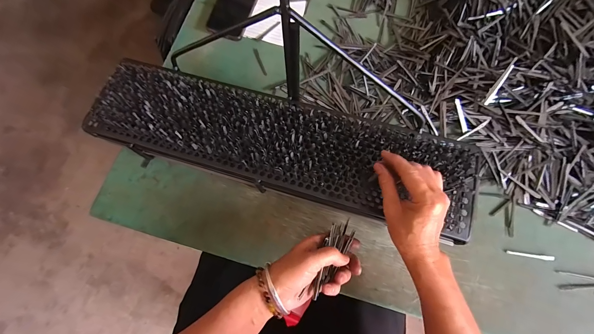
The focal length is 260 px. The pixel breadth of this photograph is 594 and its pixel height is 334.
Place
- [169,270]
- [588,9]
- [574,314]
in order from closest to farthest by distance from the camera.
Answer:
1. [574,314]
2. [588,9]
3. [169,270]

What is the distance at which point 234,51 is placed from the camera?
528 mm

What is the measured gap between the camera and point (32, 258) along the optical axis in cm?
104.8

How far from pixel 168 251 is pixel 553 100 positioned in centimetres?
118.4

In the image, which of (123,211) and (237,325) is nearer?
(237,325)

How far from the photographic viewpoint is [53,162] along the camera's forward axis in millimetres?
1107

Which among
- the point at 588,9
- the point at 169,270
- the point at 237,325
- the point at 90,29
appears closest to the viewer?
the point at 237,325

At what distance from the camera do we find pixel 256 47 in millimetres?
528

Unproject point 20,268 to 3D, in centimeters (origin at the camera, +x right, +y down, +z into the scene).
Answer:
(-111.3, 41.0, 103.6)

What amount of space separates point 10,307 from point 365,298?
1.409m

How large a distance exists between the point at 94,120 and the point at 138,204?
0.150 meters

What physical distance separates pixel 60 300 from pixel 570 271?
59.75 inches

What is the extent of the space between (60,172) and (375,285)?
136.9 centimetres

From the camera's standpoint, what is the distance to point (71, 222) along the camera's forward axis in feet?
3.594

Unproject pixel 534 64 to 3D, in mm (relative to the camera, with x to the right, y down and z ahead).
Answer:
(392, -169, 425)

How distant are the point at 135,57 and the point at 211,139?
1.292 meters

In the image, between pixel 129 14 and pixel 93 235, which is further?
pixel 129 14

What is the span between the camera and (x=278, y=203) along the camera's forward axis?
43.6cm

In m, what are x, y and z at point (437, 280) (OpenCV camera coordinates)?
(0.154, 0.125, 0.283)

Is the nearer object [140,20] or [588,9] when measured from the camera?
[588,9]

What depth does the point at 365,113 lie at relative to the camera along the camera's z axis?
0.472m

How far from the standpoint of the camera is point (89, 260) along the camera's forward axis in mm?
1042

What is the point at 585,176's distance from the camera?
421 millimetres
